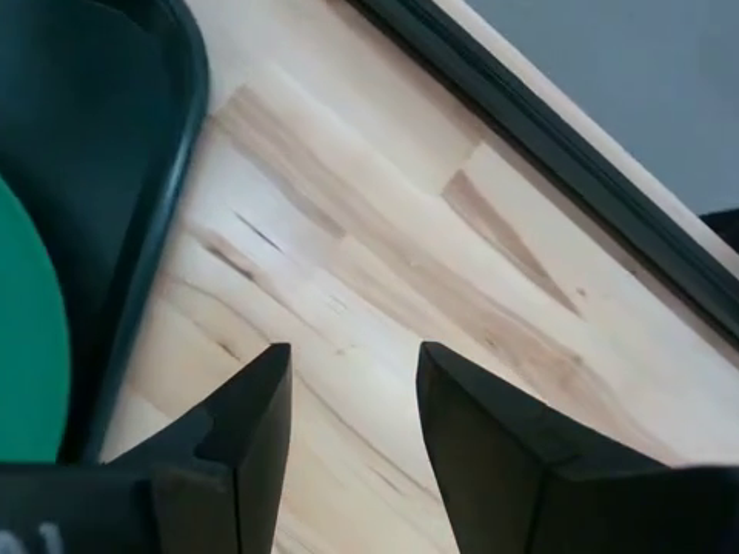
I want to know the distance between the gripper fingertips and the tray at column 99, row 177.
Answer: ~197 mm
